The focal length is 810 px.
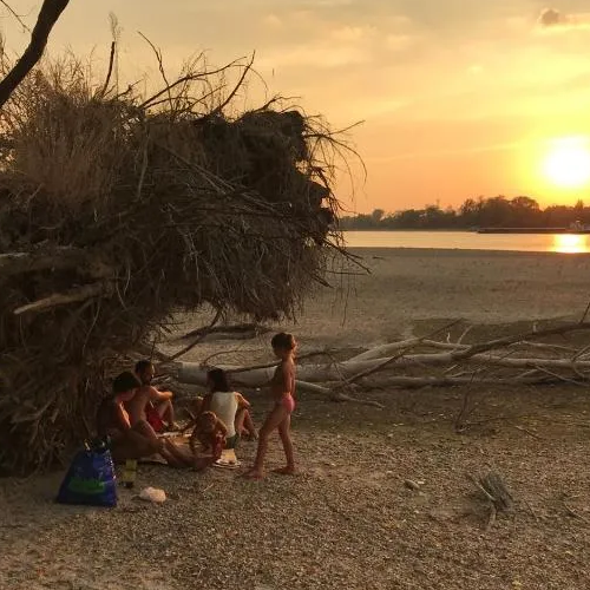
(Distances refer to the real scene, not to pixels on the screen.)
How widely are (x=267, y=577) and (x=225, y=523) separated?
1008 millimetres

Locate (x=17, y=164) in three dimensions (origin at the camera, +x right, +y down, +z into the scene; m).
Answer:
(-2.30, -1.08, 6.65)

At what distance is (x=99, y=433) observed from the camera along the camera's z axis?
23.0 feet

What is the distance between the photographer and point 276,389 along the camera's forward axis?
23.8ft

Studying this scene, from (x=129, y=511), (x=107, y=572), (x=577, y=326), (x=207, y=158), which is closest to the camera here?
(x=107, y=572)

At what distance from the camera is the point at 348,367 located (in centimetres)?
1142

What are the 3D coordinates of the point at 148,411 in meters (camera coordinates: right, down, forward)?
(-1.41, 1.12, 7.78)

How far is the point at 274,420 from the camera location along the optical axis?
23.3 ft

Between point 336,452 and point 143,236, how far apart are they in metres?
3.07

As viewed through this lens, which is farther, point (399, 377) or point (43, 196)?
point (399, 377)

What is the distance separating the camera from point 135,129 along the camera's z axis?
7.01m

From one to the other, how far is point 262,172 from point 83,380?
2516 mm

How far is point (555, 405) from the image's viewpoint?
1064 cm

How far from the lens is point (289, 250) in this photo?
7.47 m

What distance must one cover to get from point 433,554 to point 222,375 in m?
3.16

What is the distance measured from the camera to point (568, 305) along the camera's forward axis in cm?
2349

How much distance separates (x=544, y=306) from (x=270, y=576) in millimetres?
19849

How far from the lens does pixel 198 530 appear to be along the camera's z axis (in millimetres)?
5801

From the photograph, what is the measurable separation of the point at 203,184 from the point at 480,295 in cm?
2080

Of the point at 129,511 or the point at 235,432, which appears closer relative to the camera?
the point at 129,511

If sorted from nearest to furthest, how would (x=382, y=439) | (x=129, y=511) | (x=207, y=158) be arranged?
1. (x=129, y=511)
2. (x=207, y=158)
3. (x=382, y=439)

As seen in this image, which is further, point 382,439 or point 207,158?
point 382,439

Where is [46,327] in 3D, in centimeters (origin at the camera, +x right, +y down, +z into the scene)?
(-202, 26, 657)
